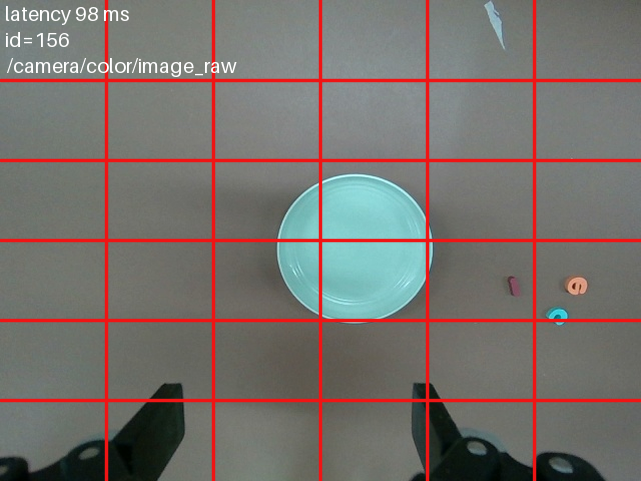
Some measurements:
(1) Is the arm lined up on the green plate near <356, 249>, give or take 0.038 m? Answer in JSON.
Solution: {"answer": false}
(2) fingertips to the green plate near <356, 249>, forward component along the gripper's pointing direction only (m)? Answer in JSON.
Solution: {"answer_m": 0.354}
